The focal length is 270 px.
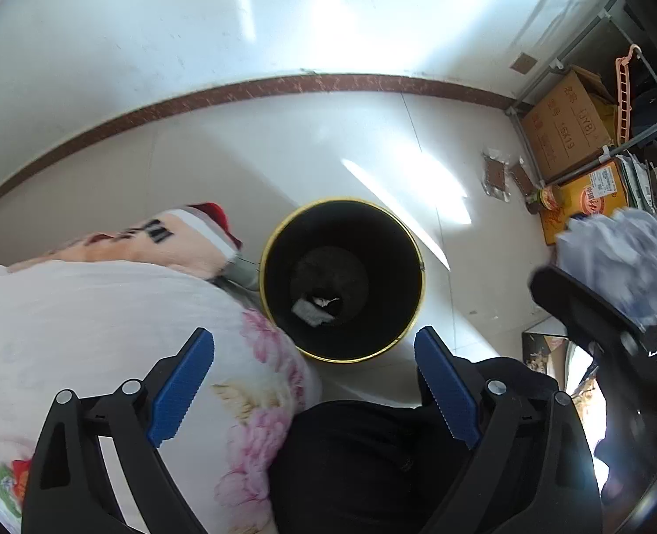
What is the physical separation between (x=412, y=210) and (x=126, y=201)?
795 millimetres

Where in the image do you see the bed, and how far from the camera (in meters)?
(100,330), 0.105 meters

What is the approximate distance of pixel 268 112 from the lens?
0.659 meters

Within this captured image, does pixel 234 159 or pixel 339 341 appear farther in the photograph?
pixel 234 159

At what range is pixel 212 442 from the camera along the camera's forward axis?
0.400 ft

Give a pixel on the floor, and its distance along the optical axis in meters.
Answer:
(363, 145), 0.671 meters

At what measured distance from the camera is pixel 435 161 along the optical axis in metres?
0.687

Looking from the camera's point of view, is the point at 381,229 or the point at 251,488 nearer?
the point at 251,488

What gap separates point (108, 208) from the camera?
58.7 centimetres

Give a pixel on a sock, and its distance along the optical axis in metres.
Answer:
(315, 309), 0.548 metres

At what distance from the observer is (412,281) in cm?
41.7

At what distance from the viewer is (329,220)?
1.559 ft

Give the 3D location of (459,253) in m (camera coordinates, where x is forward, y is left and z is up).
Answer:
(0.660, -0.349, 0.034)

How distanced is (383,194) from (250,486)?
25.65 inches

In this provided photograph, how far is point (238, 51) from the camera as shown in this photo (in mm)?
478

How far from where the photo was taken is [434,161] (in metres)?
0.686

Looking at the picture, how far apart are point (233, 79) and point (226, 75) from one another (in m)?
0.026

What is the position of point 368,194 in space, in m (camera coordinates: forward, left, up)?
(0.655, -0.101, 0.181)

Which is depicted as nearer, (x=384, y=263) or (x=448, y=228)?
(x=384, y=263)

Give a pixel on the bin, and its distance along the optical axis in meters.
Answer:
[344, 281], 0.603 meters

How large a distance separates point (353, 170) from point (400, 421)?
579 mm
